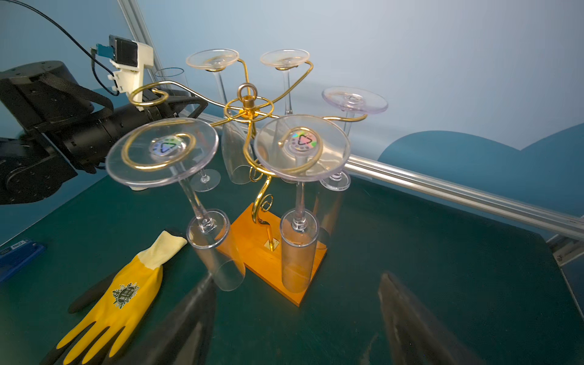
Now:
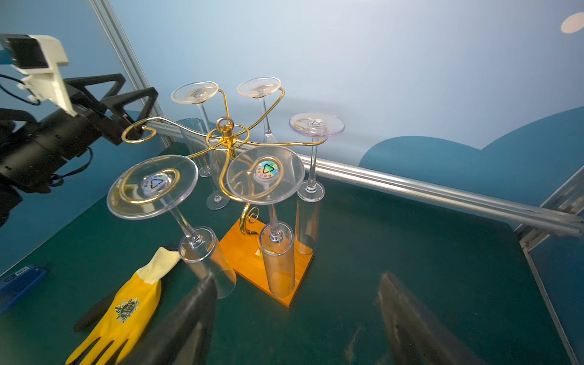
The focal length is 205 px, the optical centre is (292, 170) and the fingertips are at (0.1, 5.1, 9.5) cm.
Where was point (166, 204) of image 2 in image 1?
[176, 172]
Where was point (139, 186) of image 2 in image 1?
[147, 149]
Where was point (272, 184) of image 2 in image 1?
[310, 158]
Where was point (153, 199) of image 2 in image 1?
[162, 166]
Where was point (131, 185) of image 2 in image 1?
[137, 147]
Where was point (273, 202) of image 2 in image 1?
[307, 179]
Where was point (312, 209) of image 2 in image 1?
[332, 201]
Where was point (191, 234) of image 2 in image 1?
[202, 216]
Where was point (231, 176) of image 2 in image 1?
[257, 146]
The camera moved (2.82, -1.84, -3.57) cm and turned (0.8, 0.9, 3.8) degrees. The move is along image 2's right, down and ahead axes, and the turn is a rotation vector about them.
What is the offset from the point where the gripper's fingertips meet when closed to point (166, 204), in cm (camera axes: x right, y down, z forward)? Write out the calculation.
Same point in image 1: (176, 172)
Lens distortion: small, but non-square pixels can throw off triangulation
Estimated depth ~ 17.0 cm
Right of the camera ~ -10.5 cm
Down from the camera ~ 2.6 cm
From the fingertips = (right, down, depth) - fingertips = (-10.5, 2.6, 17.0) - (0.1, 5.1, 9.5) = (-10.6, -2.5, 7.5) cm
Between the fingers? no
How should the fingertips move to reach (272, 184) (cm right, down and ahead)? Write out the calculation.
Same point in image 1: (310, 158)
Lens distortion: small
With the camera's turn undone = (310, 158) rotated by (-0.8, -0.9, -3.8) degrees = (306, 160)
Shift in x = 306 - 272 = 34 px
Pixels from centre = 306 - 292 = 14 px
Depth = (focal length * move right - pixels from centre * move ahead) / shift = (205 * 2.82 - 14 * (-3.57)) / 34 = (578.1 - (-49.98)) / 34 = 628.08 / 34 = 18.5 cm
Right of the camera = (x - centre x) * depth / focal length = (272 - 292) * 18.5 / 205 = -1.8 cm
Down from the camera = (y - centre y) * depth / focal length = (184 - 170) * 18.5 / 205 = 1.3 cm
From the fingertips = (right, down, depth) - fingertips = (-1.8, 1.3, 18.5) - (0.1, 5.1, 9.5) = (-1.9, -3.8, 9.0) cm
Between the fingers? no
